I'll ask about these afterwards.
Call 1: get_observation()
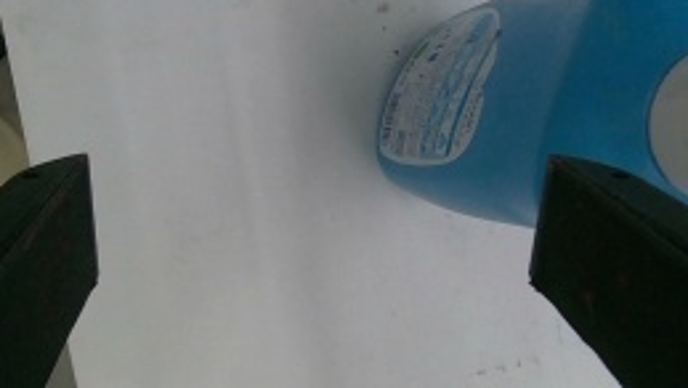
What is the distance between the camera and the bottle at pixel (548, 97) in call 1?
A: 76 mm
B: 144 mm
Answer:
B
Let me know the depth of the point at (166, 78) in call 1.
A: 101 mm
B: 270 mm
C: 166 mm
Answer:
B
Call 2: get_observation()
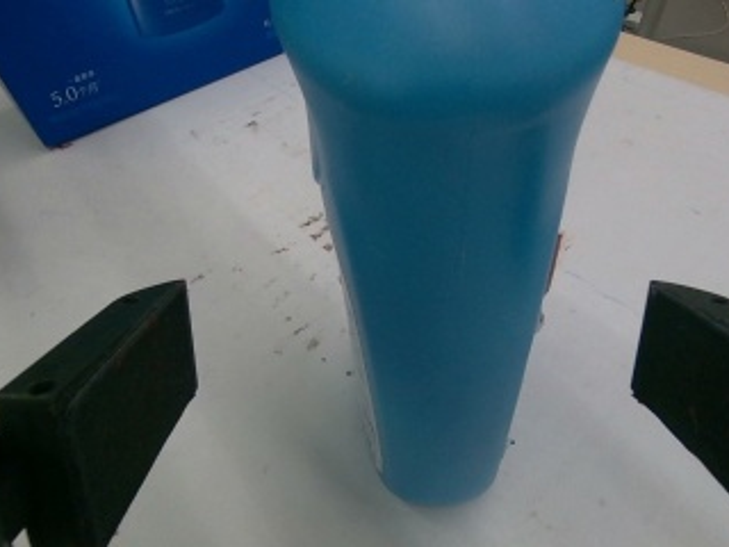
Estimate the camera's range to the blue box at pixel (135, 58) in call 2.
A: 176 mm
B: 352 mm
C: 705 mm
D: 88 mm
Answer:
B
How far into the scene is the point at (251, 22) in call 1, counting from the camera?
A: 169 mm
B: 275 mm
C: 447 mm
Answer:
B
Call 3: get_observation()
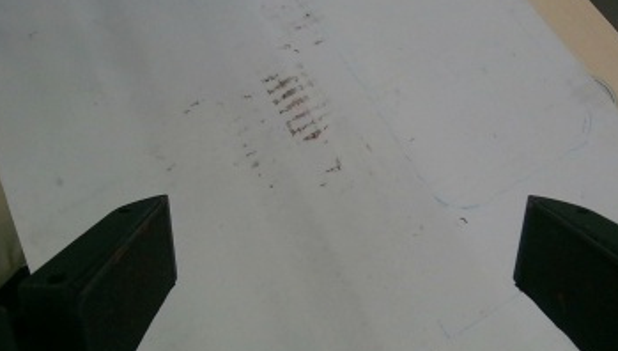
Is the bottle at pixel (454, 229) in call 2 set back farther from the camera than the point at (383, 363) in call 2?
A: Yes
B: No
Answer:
B
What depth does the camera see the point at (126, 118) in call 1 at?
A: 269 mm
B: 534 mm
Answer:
A
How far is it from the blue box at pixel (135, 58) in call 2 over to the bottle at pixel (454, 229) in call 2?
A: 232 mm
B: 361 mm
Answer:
B
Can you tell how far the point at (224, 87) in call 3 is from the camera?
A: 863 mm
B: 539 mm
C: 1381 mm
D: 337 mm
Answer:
D
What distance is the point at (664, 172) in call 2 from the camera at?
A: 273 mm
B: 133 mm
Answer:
A
